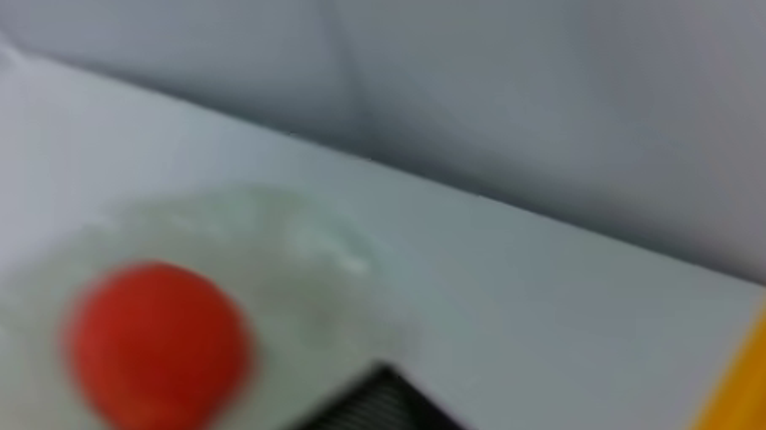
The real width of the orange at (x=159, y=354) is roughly 8.5 centimeters.
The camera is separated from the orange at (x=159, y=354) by 47.6 centimeters.
